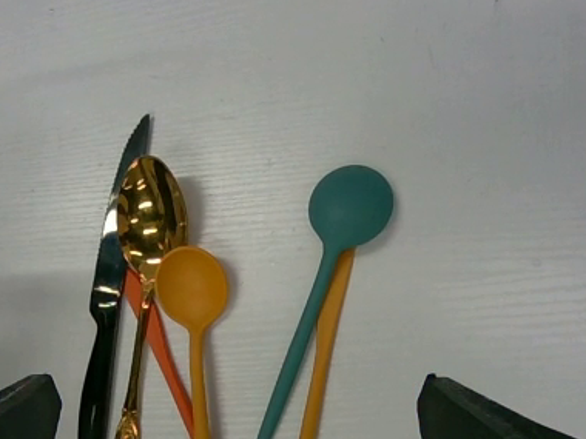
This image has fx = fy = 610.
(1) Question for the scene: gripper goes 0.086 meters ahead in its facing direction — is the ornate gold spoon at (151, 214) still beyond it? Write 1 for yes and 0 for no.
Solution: 1
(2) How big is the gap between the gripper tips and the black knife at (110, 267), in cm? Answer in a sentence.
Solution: Measured from the fingertips, the black knife at (110, 267) is 21.5 centimeters away.
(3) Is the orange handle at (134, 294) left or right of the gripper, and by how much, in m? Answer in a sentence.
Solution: Lining my fingers up with the orange handle at (134, 294) takes a sideways move of 0.057 meters to the left.
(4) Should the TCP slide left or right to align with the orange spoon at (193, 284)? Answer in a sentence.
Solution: Aligning the TCP with the orange spoon at (193, 284) requires a shift to the left.
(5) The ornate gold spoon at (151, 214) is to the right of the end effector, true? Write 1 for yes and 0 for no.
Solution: 0
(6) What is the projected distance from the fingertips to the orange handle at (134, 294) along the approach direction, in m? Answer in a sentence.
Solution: Depth-wise, along the approach, the orange handle at (134, 294) lies in front of the fingers by 0.147 meters.
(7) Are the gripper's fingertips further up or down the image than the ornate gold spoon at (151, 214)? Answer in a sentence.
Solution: In the image, the gripper's fingertips appear further down.
